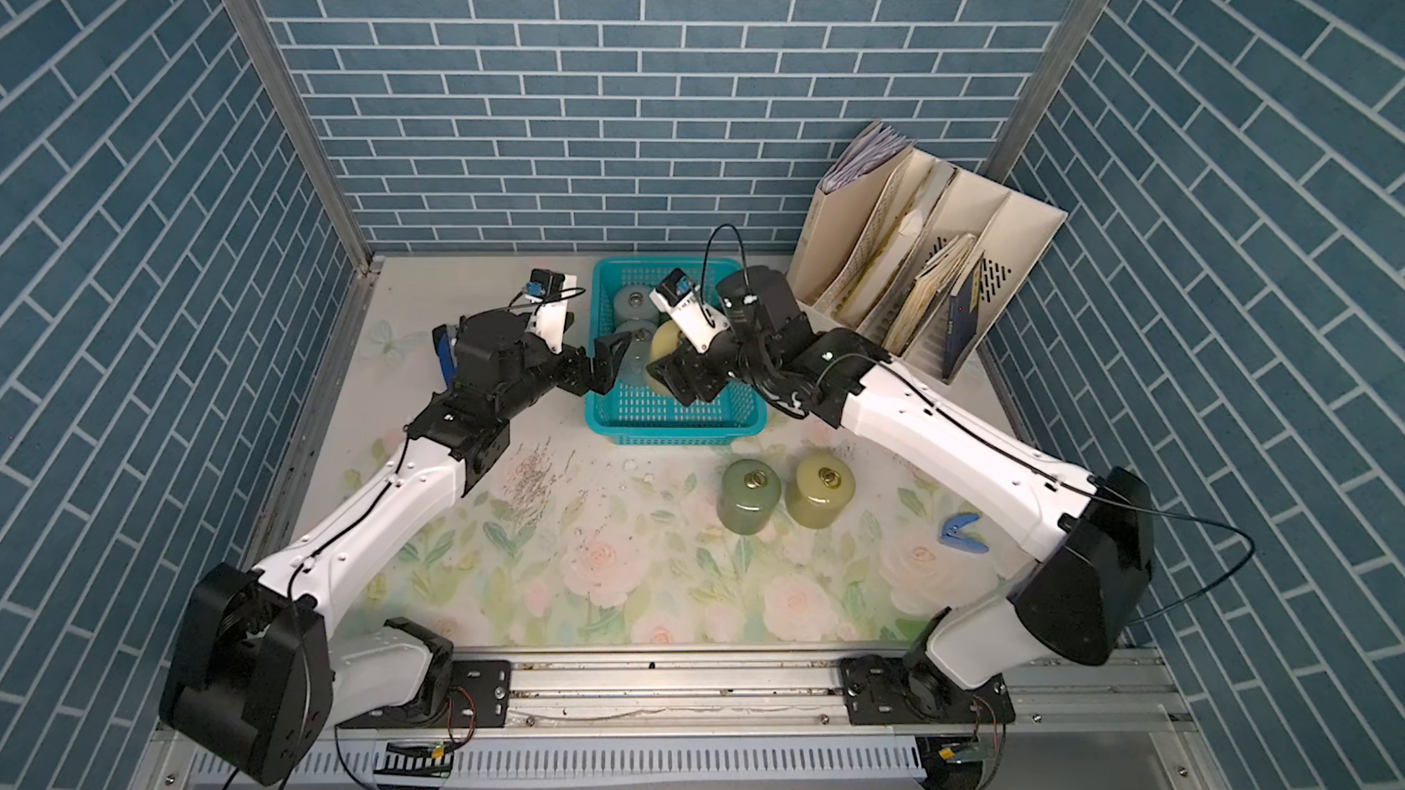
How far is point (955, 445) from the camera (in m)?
0.487
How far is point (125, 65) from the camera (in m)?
0.684
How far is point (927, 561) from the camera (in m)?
0.852
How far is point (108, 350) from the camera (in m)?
0.664
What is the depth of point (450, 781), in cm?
70.6
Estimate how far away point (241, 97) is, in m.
0.903
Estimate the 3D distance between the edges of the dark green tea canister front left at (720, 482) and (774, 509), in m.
0.083
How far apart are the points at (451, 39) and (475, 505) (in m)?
0.700
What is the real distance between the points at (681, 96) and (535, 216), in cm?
37.3
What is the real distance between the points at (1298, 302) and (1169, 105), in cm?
29.2
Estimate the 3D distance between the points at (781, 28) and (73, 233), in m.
0.911
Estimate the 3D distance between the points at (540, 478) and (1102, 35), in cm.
104.2
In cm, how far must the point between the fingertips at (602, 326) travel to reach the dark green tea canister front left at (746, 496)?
30.7
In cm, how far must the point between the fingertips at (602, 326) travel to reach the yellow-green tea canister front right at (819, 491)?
37.3
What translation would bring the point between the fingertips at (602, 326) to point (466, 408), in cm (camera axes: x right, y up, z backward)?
-13.1, -8.0, 16.4
